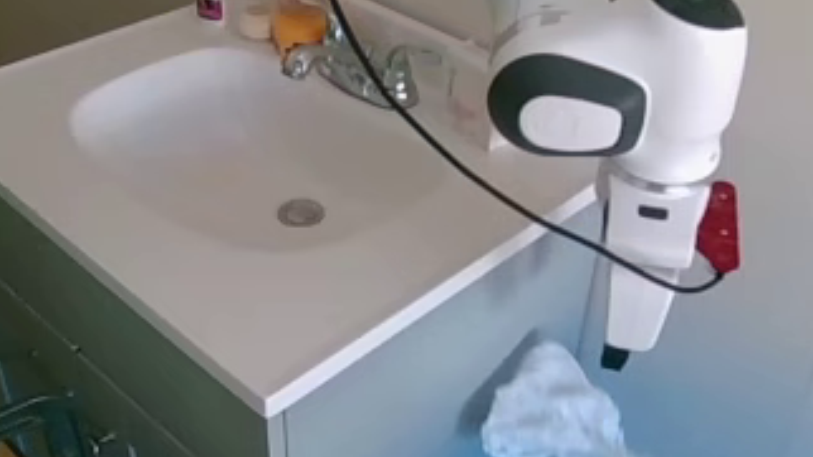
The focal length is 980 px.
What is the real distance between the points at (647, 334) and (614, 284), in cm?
4.9
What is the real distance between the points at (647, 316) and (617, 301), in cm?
2.5
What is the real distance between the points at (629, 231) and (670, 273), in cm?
4.3
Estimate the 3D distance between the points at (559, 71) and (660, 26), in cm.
7.1
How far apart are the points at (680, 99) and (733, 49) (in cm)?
4.6
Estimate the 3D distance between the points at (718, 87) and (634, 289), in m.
0.15
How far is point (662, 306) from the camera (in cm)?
70.9
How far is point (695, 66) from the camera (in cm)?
64.5
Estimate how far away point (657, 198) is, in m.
0.71
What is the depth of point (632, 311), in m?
0.72
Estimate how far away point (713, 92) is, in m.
0.66
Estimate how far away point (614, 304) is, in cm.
71.8
